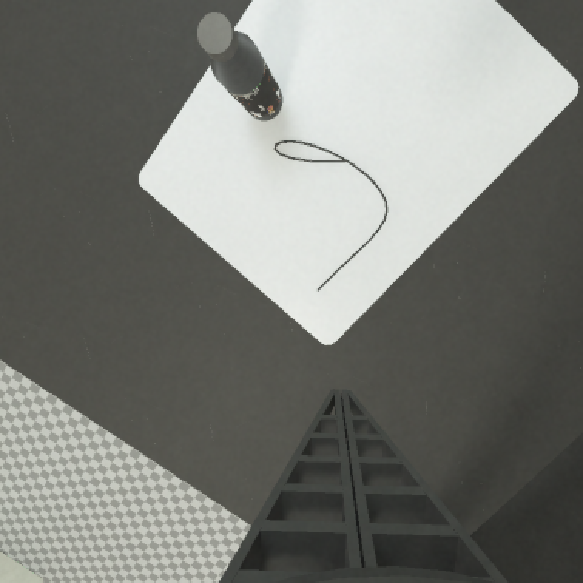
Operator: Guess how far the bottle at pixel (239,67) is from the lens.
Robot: around 11.0 inches
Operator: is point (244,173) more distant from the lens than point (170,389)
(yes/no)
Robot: no
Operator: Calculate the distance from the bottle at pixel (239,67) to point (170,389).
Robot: around 18.1 inches
